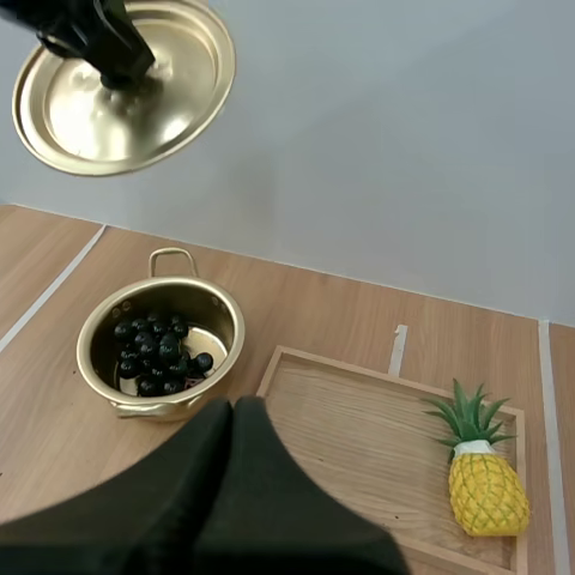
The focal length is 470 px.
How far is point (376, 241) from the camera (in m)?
0.559
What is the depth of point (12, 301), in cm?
58.8
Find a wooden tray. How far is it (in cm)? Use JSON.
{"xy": [352, 424], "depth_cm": 46.5}
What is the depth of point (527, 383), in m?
0.506
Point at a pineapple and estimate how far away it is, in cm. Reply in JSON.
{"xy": [489, 500], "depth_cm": 36.1}
